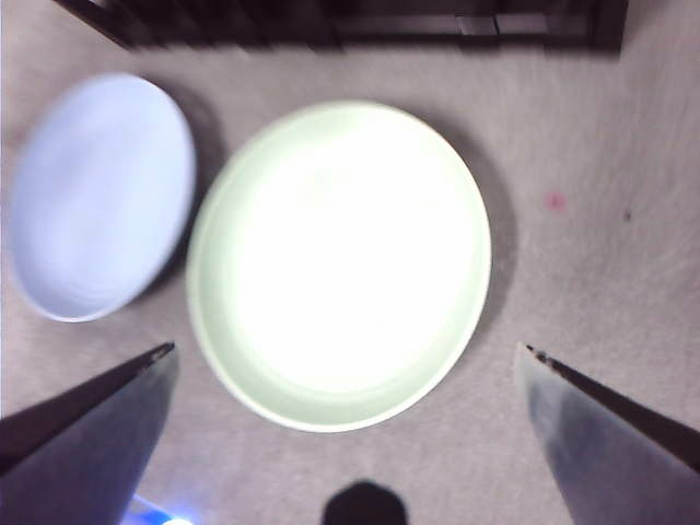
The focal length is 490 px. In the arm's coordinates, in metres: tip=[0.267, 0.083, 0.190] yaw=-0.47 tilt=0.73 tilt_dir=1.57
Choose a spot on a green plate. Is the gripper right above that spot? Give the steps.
Green plate: at (339, 265)
Spot straight below the gripper: (473, 388)
Error right in the image ≈ -0.082 m
Error up in the image ≈ 0.077 m
Image right, in the arm's axes = (cos(yaw), sin(yaw)) = (cos(-0.47), sin(-0.47)) = (0.892, -0.453)
Image up, in the arm's axes = (-sin(yaw), cos(yaw)) = (0.453, 0.892)
Move = error right · image right + error up · image up = -0.082 · (0.892, -0.453) + 0.077 · (0.453, 0.892) = (-0.038, 0.106) m
New position = tip + move = (0.267, 0.083) + (-0.038, 0.106) = (0.229, 0.189) m
Length of the move = √((-0.038)² + 0.106²) = 0.113 m
Lined up (within 0.02 m)? 0.113 ≥ 0.02, so no
